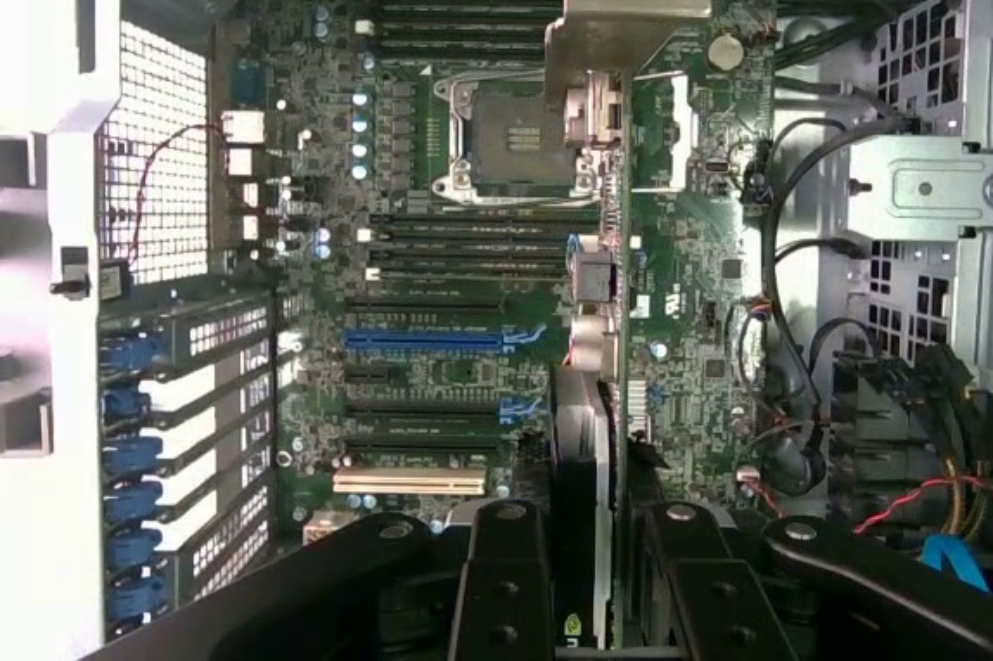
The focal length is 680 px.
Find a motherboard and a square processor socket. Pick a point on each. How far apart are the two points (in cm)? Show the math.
Motherboard: at (433, 201), depth ≈ 39.0 cm
Square processor socket: at (516, 137), depth ≈ 38.7 cm
Offset across the image ≈ 6.0 cm
Depth offset = 39.0 - 38.7 = 0.3 cm
Distance = √(offset across the image² + depth offset²) = √(6.0² + 0.3²) = 6.0 cm
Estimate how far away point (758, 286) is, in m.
0.394
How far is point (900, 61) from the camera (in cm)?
36.9
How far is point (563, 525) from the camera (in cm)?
12.7
